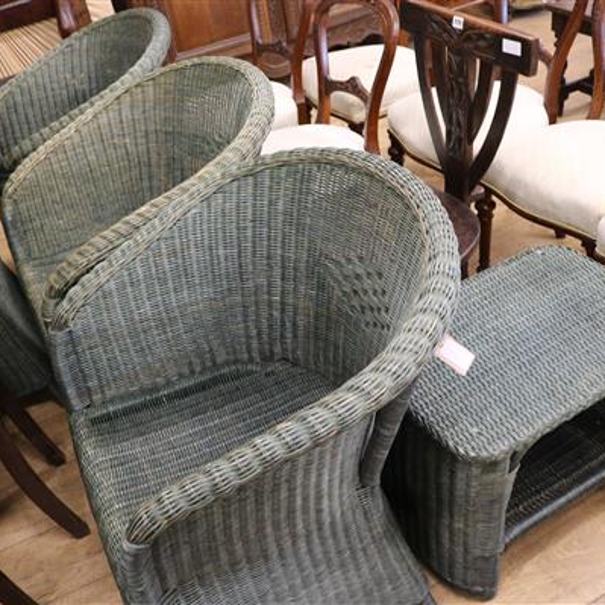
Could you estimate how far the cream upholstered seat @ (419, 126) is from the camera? 2.7 metres
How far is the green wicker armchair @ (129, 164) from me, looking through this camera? 2.4 metres
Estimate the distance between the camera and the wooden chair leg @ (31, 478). 2.1 metres
